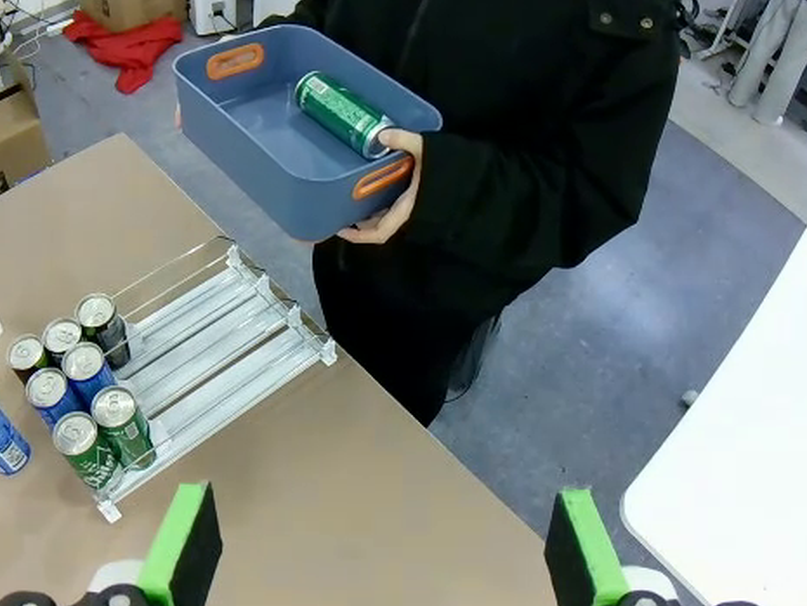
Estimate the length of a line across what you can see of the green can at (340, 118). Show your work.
Physical size ≈ 5.5 cm
Opposite edges: (330, 133), (358, 95)
Apparent size = √((358 - 330)² + (133 - 95)²) = 47 px
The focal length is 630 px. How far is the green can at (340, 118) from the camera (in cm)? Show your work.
Distance = focal length · physical size / apparent size = 630 · 5.5 / 47 = 73.7 cm
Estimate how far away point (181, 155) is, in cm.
234.7
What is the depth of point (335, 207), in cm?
59.6
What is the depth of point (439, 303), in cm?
86.1
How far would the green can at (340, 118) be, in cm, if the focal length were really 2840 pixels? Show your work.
Distance = focal length · physical size / apparent size = 2840 · 5.5 / 47 = 332.3 cm
